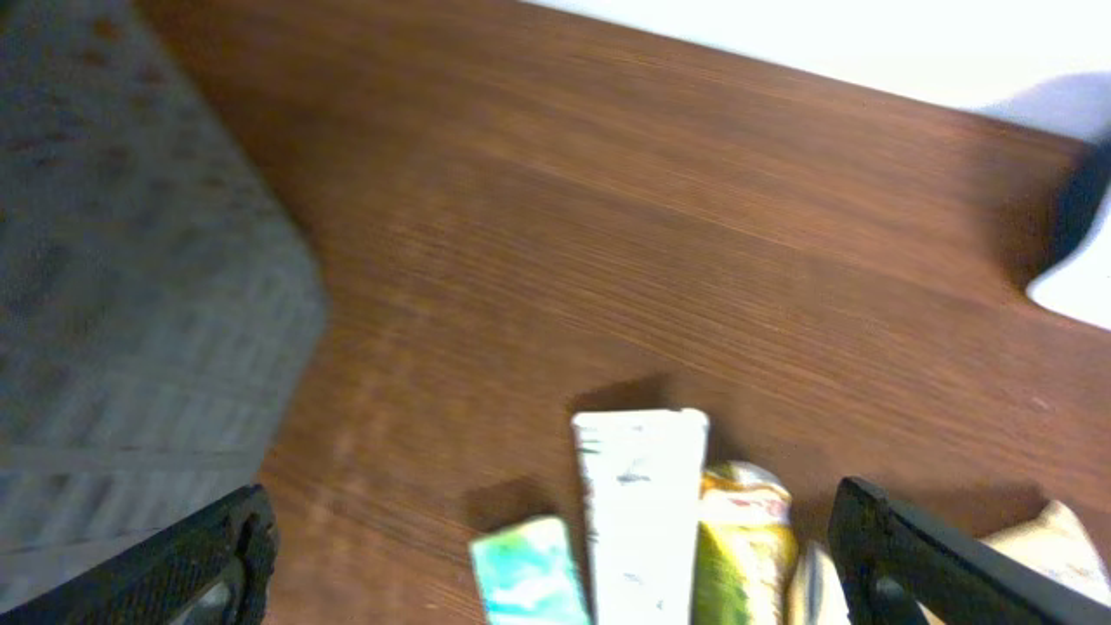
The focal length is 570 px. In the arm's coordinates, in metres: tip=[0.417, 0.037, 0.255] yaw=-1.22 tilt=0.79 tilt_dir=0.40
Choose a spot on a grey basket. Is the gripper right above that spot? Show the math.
Grey basket: at (164, 296)
Spot straight below the gripper: (577, 510)
Offset right in the picture ≈ -0.159 m
Offset up in the picture ≈ 0.078 m
Picture right, in the arm's axes = (cos(yaw), sin(yaw)) = (cos(-1.22), sin(-1.22)) = (0.344, -0.939)
Picture up, in the arm's axes = (-sin(yaw), cos(yaw)) = (0.939, 0.344)
Move = offset right × picture right + offset up × picture up = -0.159 × (0.344, -0.939) + 0.078 × (0.939, 0.344) = (0.019, 0.176) m
Goal = tip + move = (0.417, 0.037) + (0.019, 0.176) = (0.436, 0.213) m
Distance to move = √(0.019² + 0.176²) = 0.177 m
Lined up (within 0.02 m)? 0.177 ≥ 0.02, so no
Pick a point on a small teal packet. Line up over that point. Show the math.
Small teal packet: at (526, 572)
Spot straight below the gripper: (577, 510)
Offset right in the picture ≈ -0.028 m
Offset up in the picture ≈ -0.032 m
Picture right, in the arm's axes = (cos(yaw), sin(yaw)) = (cos(-1.22), sin(-1.22)) = (0.344, -0.939)
Picture up, in the arm's axes = (-sin(yaw), cos(yaw)) = (0.939, 0.344)
Move = offset right × picture right + offset up × picture up = -0.028 × (0.344, -0.939) + (-0.032) × (0.939, 0.344) = (-0.040, 0.015) m
Goal = tip + move = (0.417, 0.037) + (-0.040, 0.015) = (0.377, 0.052) m
Distance to move = √((-0.040)² + 0.015²) = 0.043 m
Lined up before the move (within 0.02 m)? 0.043 ≥ 0.02, so no
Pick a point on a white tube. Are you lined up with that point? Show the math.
White tube: at (643, 445)
Spot straight below the gripper: (577, 510)
Offset right in the picture ≈ 0.039 m
Offset up in the picture ≈ 0.038 m
Picture right, in the arm's axes = (cos(yaw), sin(yaw)) = (cos(-1.22), sin(-1.22)) = (0.344, -0.939)
Picture up, in the arm's axes = (-sin(yaw), cos(yaw)) = (0.939, 0.344)
Move = offset right × picture right + offset up × picture up = 0.039 × (0.344, -0.939) + 0.038 × (0.939, 0.344) = (0.049, -0.024) m
Goal = tip + move = (0.417, 0.037) + (0.049, -0.024) = (0.466, 0.013) m
Distance to move = √(0.049² + (-0.024)²) = 0.055 m
Lined up (within 0.02 m)? 0.055 ≥ 0.02, so no
